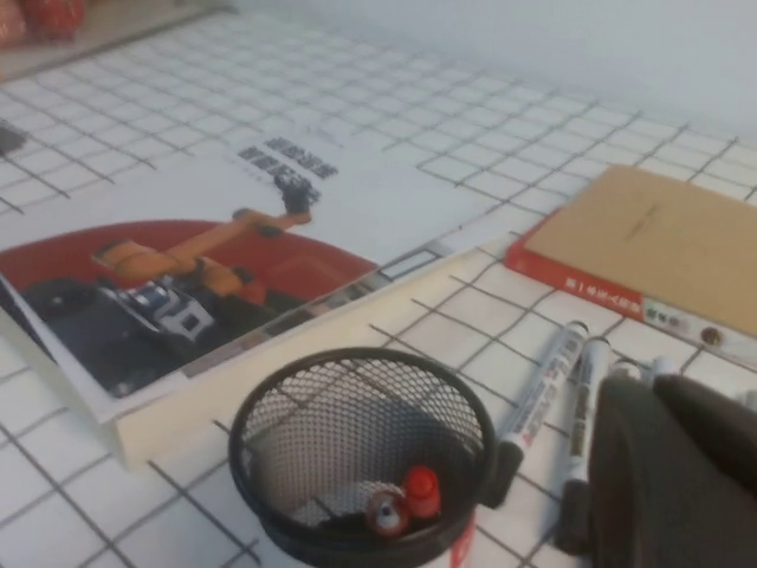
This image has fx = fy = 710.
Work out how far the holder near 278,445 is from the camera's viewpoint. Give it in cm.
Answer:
27.1 cm
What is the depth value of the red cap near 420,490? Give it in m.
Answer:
0.256 m
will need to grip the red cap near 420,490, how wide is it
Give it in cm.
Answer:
1.3 cm
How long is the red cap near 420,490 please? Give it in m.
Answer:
0.018 m
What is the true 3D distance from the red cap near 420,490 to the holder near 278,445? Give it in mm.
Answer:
56 mm
